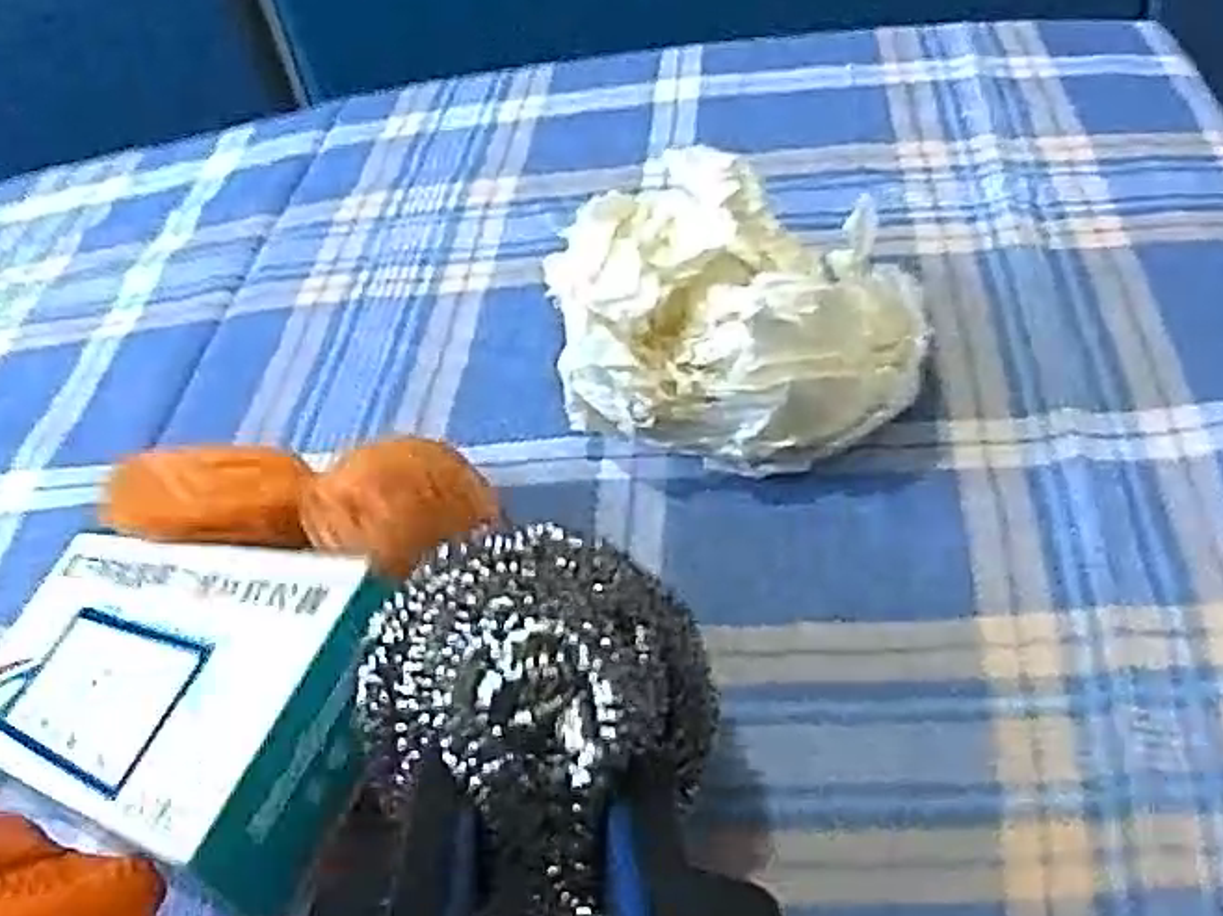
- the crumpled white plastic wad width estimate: 0.069 metres
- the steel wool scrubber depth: 0.129 metres
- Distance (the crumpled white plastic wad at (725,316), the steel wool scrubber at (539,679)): 0.081 metres
